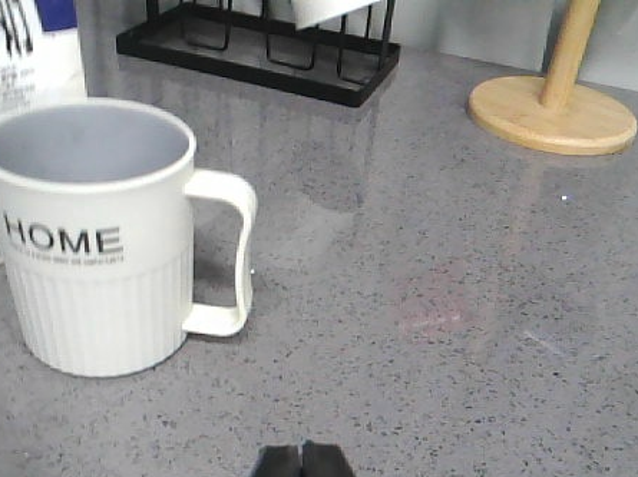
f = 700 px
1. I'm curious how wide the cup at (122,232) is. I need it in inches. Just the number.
4.1
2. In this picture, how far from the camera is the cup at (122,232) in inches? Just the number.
10.5
